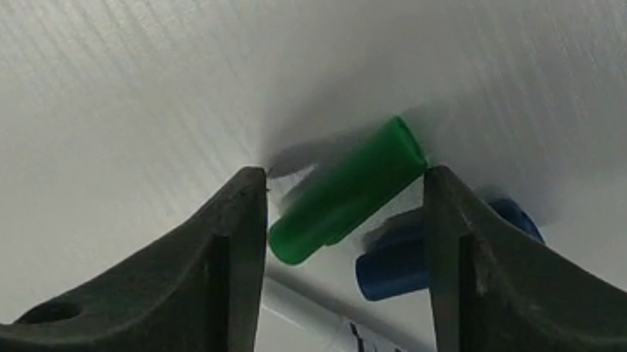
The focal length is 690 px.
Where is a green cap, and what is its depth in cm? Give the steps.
Pixel: (386, 161)
Edges: (277, 255), (415, 139)
Size in pixels = √((415 − 277)² + (255 − 139)²) = 180 px
Actual size ≈ 4.0 cm
Distance = focal length × actual size / size in pixels = 690 × 4.0 / 180 = 15.3 cm
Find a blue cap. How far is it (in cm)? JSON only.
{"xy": [391, 270], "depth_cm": 15.0}
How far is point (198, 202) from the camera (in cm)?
15.9
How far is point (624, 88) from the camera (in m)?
0.14
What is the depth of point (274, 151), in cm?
15.0
